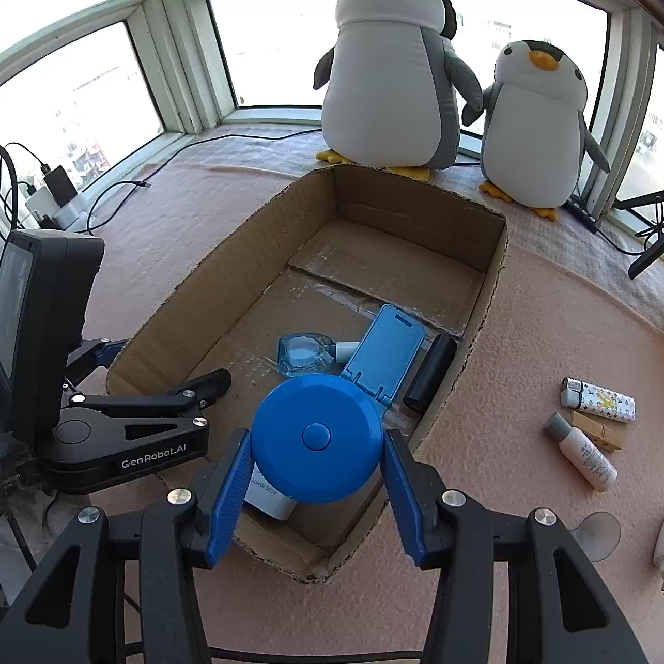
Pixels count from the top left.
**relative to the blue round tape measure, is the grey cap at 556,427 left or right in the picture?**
right

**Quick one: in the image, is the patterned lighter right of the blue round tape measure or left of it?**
right

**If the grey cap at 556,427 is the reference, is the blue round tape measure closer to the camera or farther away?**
closer

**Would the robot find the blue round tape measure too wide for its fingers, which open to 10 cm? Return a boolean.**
false

